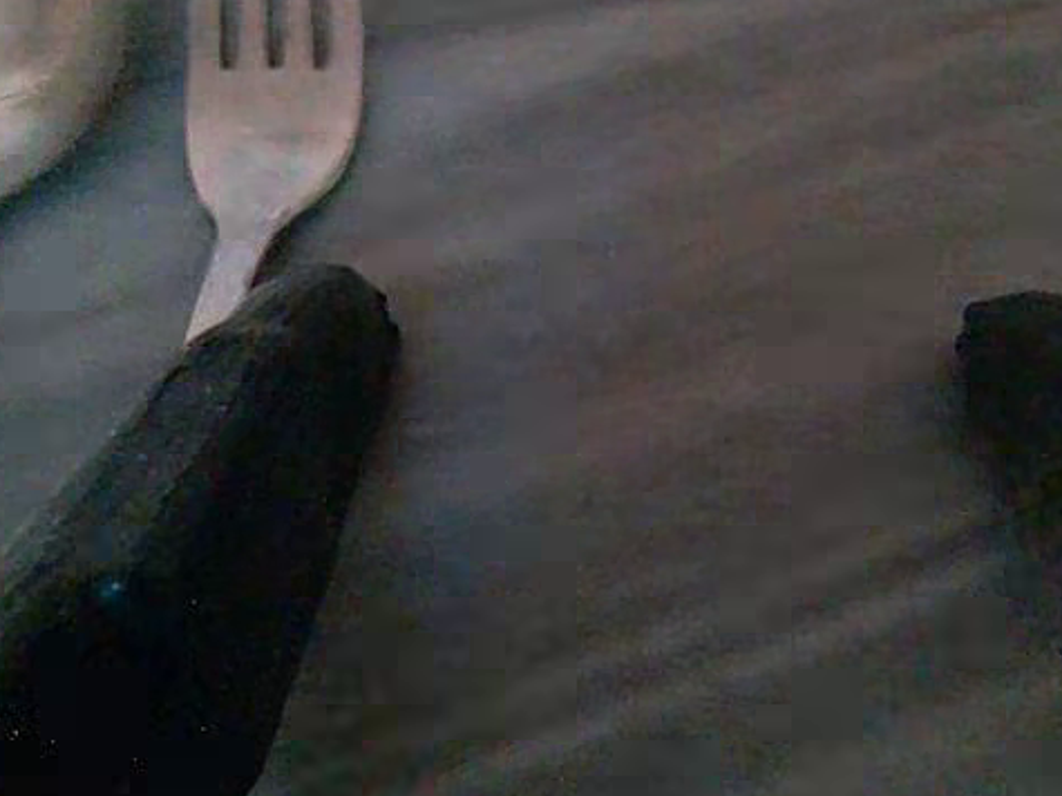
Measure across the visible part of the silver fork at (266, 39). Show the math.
Real size ~ 2.3 cm
Edge pixels: (188, 39), (361, 39)
Size in the image = 361 - 188 = 173 px
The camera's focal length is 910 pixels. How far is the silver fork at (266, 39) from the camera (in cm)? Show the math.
Distance = focal length * real size / size in the image = 910 * 2.3 / 173 = 12.1 cm
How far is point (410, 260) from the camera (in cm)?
10.7
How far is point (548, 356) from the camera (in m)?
0.101
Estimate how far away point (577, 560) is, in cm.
9.0
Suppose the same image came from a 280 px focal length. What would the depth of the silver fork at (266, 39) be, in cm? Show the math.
Distance = focal length * real size / size in the image = 280 * 2.3 / 173 = 3.7 cm
